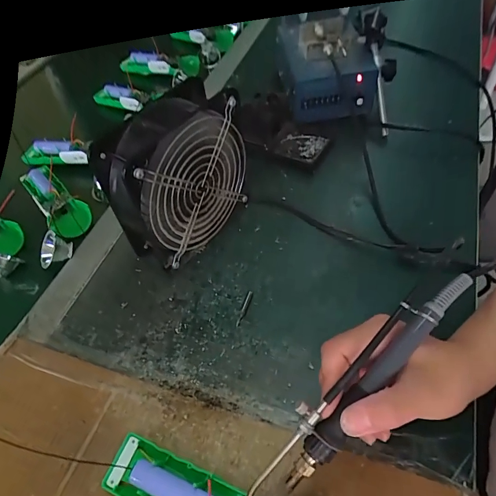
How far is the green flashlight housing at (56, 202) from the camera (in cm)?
47.1
